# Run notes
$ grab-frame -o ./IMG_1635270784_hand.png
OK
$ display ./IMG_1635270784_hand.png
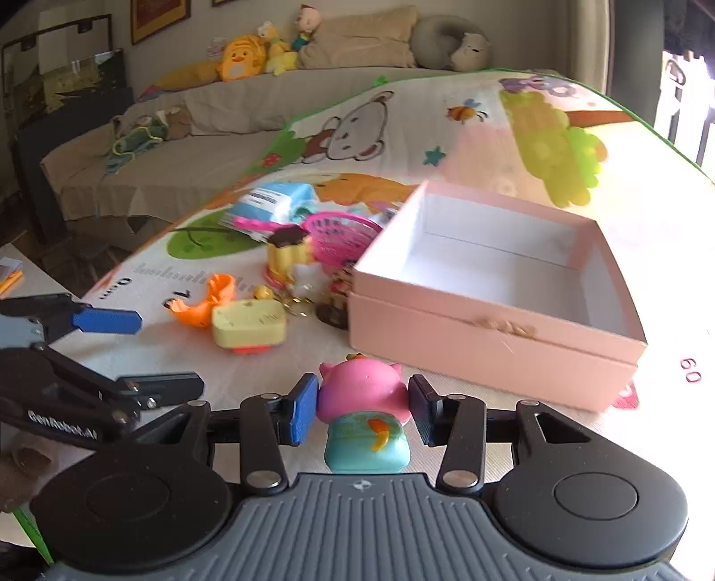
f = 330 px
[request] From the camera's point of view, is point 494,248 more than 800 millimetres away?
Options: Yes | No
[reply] No
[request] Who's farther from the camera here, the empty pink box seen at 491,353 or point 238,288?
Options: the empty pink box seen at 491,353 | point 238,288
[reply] point 238,288
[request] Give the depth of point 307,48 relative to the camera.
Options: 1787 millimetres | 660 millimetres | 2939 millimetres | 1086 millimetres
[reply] 1086 millimetres
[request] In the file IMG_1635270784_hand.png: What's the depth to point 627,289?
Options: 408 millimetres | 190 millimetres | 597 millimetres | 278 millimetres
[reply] 190 millimetres
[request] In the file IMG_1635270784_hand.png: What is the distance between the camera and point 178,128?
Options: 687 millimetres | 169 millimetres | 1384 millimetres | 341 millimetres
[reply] 1384 millimetres
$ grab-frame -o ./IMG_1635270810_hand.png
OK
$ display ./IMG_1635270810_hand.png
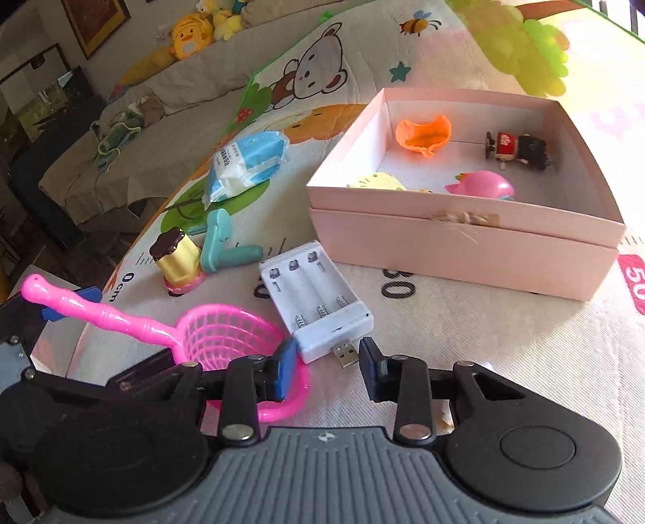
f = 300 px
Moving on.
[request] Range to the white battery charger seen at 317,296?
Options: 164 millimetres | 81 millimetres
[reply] 164 millimetres
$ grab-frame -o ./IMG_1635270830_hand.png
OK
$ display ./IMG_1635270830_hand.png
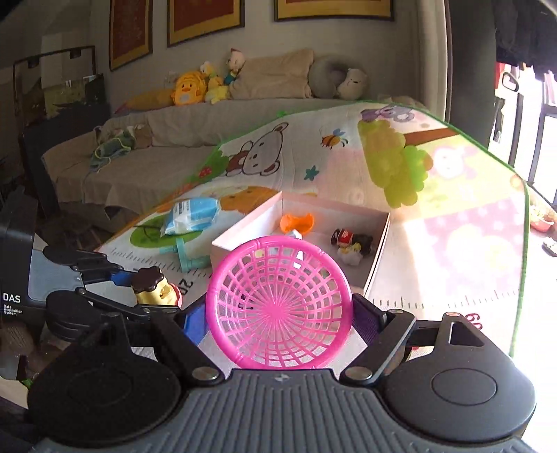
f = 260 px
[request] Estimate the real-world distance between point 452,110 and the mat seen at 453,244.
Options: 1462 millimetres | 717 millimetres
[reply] 717 millimetres
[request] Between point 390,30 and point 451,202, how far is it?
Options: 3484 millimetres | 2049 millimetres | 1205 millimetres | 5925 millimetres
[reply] 1205 millimetres
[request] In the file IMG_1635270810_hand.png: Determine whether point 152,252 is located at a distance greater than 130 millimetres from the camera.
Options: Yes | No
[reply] Yes
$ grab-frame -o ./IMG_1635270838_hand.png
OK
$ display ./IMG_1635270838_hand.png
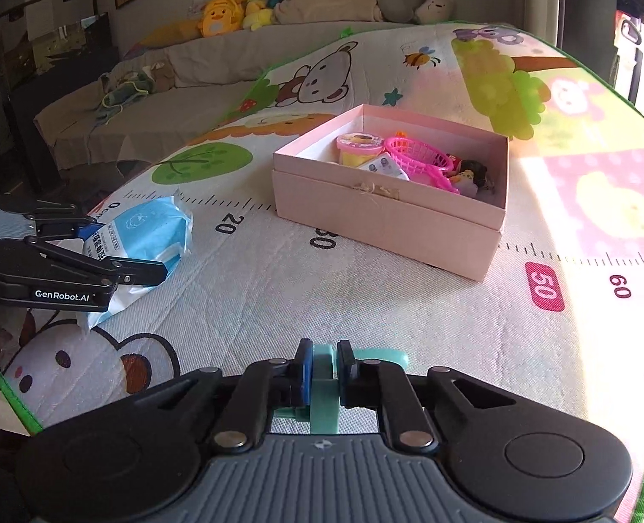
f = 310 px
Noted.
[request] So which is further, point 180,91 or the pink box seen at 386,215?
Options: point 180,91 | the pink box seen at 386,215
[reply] point 180,91
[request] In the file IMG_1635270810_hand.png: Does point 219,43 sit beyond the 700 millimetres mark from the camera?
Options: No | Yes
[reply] Yes
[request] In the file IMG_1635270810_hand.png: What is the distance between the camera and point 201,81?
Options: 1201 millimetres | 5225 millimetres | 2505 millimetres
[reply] 1201 millimetres
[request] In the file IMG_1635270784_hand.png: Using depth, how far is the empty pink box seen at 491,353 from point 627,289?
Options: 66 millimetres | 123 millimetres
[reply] 123 millimetres
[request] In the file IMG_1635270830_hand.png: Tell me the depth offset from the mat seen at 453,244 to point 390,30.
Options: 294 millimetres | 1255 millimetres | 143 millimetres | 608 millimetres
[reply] 608 millimetres
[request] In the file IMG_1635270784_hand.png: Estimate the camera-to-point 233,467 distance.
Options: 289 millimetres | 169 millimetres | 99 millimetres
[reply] 169 millimetres
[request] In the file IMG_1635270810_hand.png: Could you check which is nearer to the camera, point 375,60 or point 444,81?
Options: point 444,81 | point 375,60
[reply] point 444,81
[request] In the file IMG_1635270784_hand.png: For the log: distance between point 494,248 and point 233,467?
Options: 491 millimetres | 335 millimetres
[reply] 335 millimetres
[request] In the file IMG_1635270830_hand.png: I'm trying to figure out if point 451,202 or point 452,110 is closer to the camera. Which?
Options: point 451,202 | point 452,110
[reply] point 451,202
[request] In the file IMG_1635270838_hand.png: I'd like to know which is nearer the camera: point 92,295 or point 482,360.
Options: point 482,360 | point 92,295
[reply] point 92,295
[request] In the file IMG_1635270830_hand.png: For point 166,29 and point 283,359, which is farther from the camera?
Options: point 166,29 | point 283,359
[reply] point 166,29
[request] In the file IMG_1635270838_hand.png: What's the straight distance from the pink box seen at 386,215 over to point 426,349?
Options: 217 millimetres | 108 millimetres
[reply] 108 millimetres
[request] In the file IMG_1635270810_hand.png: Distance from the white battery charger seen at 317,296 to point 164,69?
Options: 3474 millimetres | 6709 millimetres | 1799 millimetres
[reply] 1799 millimetres
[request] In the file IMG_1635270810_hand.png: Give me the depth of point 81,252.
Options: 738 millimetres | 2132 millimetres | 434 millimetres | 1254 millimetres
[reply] 1254 millimetres
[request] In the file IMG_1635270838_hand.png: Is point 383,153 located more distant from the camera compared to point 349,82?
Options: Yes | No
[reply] No
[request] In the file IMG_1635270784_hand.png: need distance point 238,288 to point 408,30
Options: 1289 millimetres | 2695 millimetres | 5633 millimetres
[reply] 1289 millimetres
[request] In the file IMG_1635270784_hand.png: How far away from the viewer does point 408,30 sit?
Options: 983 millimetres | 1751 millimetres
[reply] 983 millimetres
